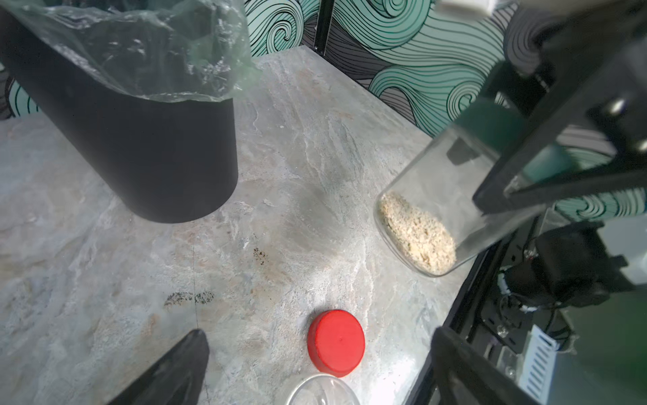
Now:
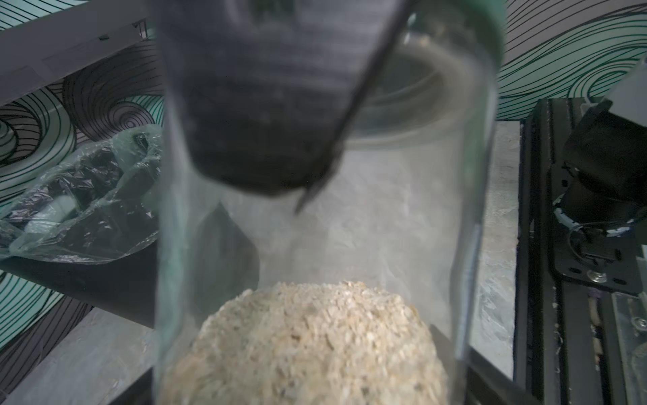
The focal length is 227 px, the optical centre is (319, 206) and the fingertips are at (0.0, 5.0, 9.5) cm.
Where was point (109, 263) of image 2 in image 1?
[121, 95]
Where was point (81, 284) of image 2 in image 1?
[66, 95]
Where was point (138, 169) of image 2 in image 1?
[203, 6]
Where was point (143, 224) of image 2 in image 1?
[180, 76]
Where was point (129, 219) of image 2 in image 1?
[168, 59]
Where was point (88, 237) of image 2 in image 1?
[113, 48]
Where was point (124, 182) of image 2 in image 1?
[184, 10]
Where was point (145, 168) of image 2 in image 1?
[210, 10]
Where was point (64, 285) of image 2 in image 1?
[42, 83]
